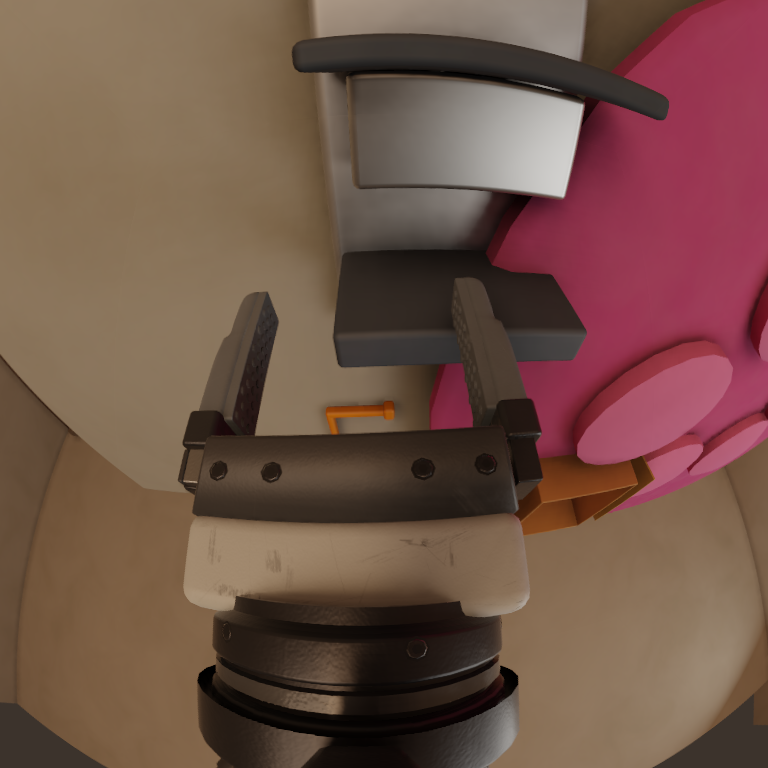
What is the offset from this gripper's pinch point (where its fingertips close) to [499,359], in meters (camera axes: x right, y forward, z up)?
(0.041, -0.032, -0.025)

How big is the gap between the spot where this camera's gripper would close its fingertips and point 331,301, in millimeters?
100

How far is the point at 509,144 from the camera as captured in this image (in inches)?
3.75

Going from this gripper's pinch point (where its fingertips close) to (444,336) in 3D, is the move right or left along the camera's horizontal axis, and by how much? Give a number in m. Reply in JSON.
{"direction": "right", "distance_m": 0.032}

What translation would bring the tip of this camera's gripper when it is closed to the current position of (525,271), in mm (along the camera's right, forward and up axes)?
(79, 30, 24)

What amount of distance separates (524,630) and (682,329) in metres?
1.568

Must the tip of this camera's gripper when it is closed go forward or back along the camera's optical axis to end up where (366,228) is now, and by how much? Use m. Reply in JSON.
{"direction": "forward", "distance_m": 0.035}

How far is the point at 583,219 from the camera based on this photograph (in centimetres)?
13.1

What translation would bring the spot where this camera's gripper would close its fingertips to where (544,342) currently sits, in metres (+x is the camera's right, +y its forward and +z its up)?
(0.077, 0.008, -0.014)

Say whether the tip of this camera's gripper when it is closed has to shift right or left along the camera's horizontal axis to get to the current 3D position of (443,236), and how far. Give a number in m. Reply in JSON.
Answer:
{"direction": "right", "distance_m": 0.039}

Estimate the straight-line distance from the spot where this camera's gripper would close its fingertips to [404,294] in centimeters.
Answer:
2.6

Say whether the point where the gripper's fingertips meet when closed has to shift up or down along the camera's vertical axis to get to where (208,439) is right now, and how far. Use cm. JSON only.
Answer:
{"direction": "down", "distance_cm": 4.5}

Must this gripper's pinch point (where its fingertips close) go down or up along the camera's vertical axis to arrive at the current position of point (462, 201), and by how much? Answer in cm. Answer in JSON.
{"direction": "up", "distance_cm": 5.8}

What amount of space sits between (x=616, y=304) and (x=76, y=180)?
341 mm

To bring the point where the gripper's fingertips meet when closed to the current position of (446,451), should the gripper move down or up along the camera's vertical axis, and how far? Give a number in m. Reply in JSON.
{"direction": "down", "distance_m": 0.046}

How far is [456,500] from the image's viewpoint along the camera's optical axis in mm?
63

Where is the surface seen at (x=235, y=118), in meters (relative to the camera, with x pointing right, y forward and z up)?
(-0.073, 0.122, 0.130)

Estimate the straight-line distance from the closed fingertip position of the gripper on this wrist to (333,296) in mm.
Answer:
97

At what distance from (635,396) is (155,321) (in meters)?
0.369

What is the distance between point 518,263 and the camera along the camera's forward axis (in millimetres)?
153
